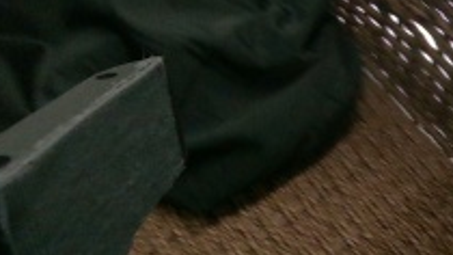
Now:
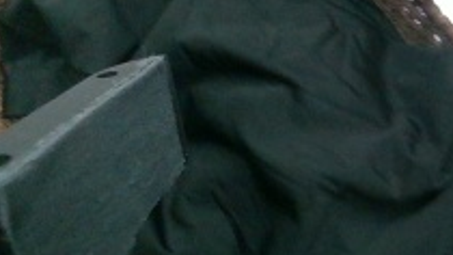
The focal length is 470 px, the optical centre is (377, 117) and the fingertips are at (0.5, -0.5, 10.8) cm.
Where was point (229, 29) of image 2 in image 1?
out of view
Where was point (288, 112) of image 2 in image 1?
out of view
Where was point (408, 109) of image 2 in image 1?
[282, 0]
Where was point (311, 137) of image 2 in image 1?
[183, 12]
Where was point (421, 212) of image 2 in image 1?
[289, 85]
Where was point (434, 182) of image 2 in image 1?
[298, 53]
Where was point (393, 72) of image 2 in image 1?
out of view
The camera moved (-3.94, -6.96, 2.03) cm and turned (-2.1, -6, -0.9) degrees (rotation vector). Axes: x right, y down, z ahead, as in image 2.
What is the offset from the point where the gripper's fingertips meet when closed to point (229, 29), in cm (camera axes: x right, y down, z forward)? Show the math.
Same point in image 1: out of view, so can't triangulate
Depth by eye: about 23.4 cm
Right of the camera = (x - centre x) * depth / focal length = (229 - 377) * 23.4 / 470 = -7.4 cm
Down from the camera = (y - centre y) * depth / focal length = (29 - 117) * 23.4 / 470 = -4.4 cm
Offset = (right, down, depth) - fingertips = (-7.4, -4.4, 23.4) - (0.5, -0.5, 10.8) = (-7.9, -3.9, 12.6) cm
Would the fingertips close on that exact spot? no
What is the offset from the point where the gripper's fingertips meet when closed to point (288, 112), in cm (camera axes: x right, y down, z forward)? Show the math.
Same point in image 1: out of view, so can't triangulate
Depth by eye: about 22.0 cm
Right of the camera = (x - centre x) * depth / focal length = (288 - 377) * 22.0 / 470 = -4.2 cm
Down from the camera = (y - centre y) * depth / focal length = (112 - 117) * 22.0 / 470 = -0.2 cm
Offset = (right, down, depth) - fingertips = (-4.2, -0.2, 22.0) - (0.5, -0.5, 10.8) = (-4.7, 0.3, 11.2) cm
Would the fingertips close on that exact spot? no
